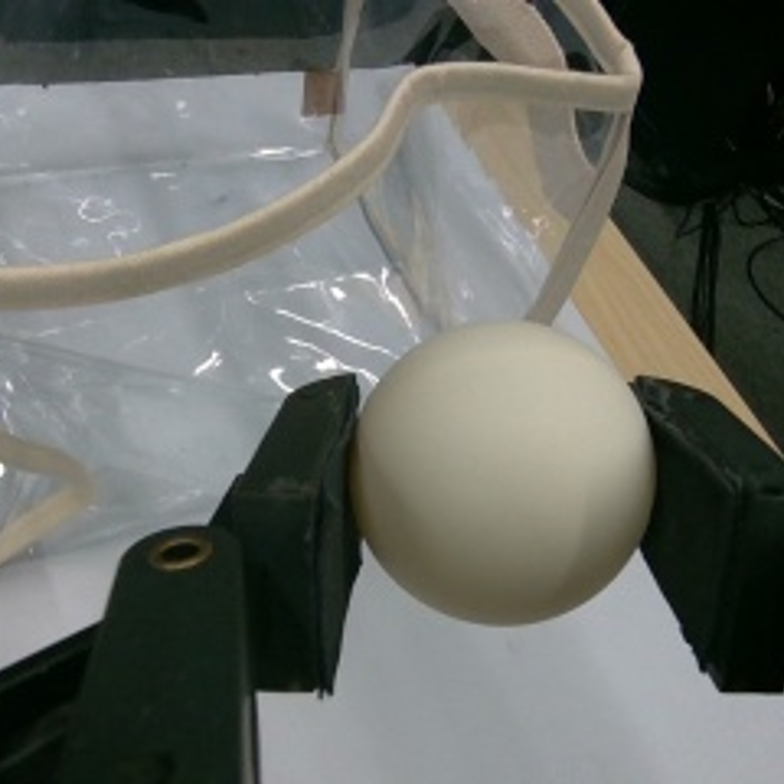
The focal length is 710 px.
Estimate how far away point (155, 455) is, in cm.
30.8
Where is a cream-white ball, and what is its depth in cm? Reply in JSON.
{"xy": [501, 472], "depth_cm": 8.2}
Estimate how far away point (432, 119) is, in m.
0.49
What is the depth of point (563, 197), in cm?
24.1
